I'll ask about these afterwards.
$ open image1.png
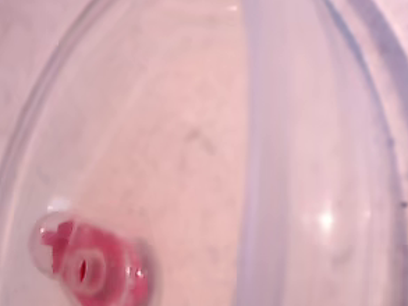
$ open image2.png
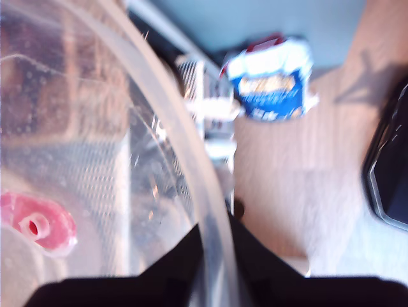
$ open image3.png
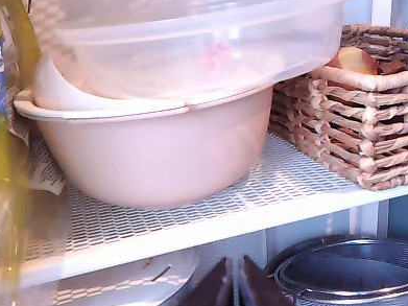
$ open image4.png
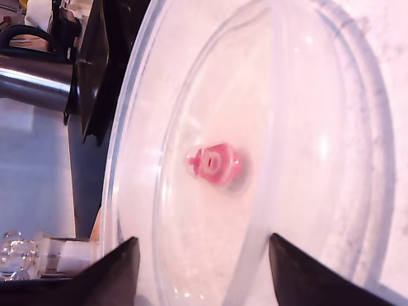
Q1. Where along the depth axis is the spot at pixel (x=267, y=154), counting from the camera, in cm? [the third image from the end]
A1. 110.2

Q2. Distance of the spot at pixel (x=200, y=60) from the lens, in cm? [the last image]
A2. 34.2

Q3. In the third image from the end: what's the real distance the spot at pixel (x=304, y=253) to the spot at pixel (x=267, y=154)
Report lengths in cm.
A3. 38.6

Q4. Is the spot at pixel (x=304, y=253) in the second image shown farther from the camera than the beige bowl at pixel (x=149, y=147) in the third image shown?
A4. yes

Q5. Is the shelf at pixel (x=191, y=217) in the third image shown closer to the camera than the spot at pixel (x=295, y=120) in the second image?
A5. yes

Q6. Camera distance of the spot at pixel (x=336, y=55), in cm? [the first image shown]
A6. 16.5

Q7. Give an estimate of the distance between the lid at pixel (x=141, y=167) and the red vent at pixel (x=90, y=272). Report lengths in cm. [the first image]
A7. 4.3

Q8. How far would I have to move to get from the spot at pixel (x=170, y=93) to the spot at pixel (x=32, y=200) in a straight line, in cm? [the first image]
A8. 10.1

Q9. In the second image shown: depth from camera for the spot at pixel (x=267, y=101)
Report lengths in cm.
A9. 95.8

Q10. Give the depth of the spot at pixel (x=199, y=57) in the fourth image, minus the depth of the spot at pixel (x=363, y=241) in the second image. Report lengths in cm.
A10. -63.7

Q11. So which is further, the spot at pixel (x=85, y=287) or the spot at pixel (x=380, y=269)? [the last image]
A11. spot at pixel (x=380, y=269)

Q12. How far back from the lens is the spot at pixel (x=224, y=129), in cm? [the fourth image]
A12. 28.9

